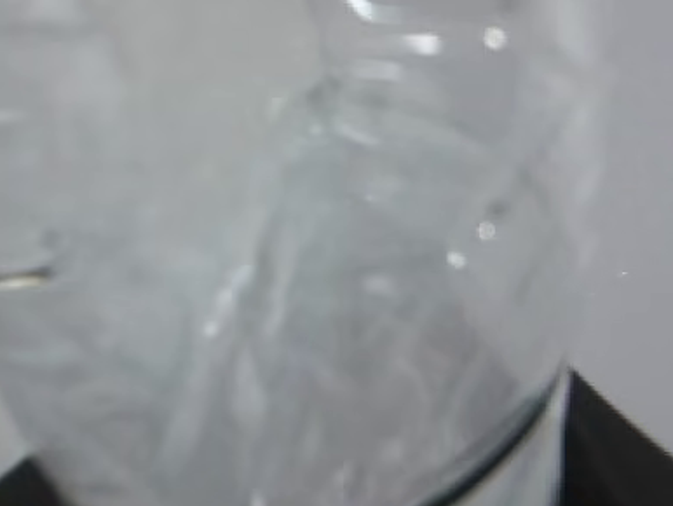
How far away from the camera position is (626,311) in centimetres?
36.7

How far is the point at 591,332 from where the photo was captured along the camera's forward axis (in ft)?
1.20

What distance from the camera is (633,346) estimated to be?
1.195 ft

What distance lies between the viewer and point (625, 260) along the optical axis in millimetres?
370

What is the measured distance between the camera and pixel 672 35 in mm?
372

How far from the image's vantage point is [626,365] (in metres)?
0.36
